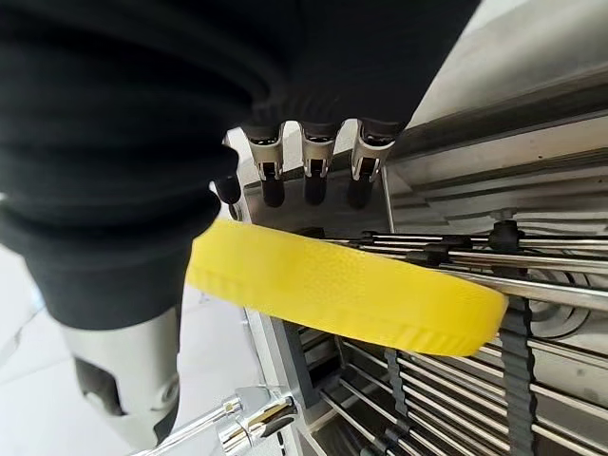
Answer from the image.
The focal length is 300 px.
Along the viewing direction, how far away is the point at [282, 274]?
13.0 cm
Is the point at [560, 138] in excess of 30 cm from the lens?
Nope
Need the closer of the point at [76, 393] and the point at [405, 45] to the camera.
The point at [405, 45]
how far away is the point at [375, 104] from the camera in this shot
8.5 cm
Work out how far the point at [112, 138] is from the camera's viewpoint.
4.4 cm
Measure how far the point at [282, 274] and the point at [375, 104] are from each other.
7.5 cm
